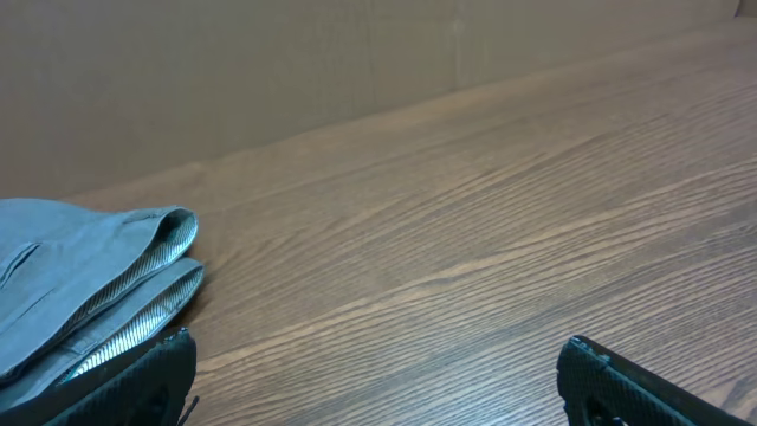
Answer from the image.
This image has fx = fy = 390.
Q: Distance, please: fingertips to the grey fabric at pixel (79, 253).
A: 0.286 m.
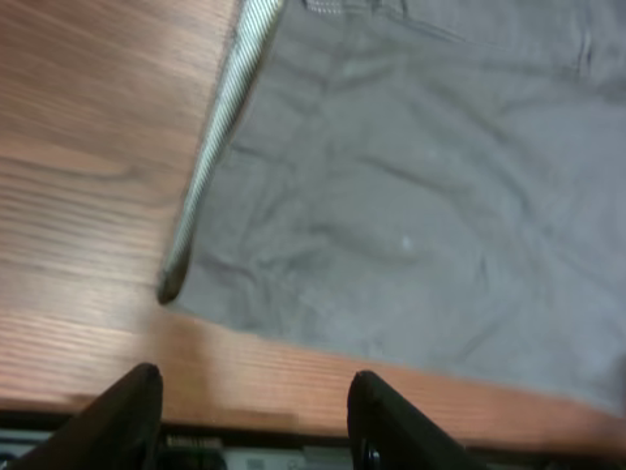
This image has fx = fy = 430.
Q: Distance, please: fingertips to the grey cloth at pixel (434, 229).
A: 0.274 m.
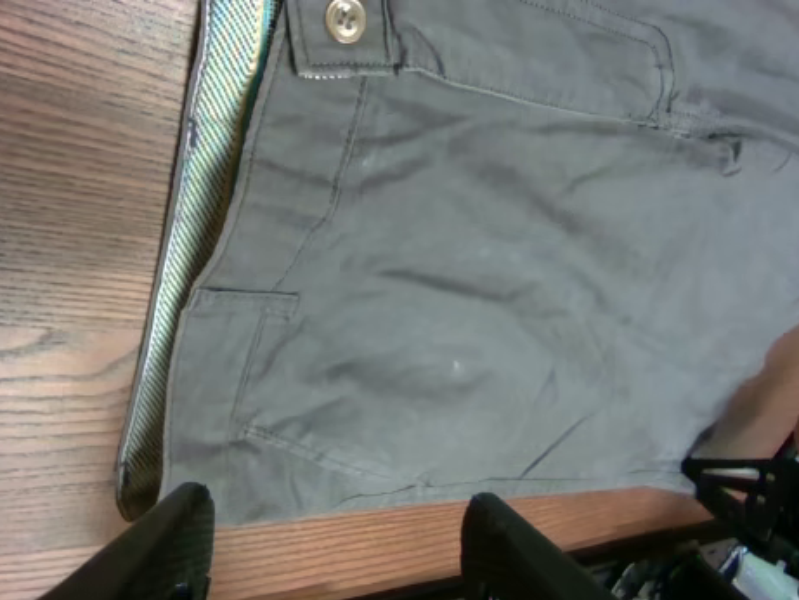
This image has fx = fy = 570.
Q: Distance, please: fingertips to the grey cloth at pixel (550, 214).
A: 0.253 m.
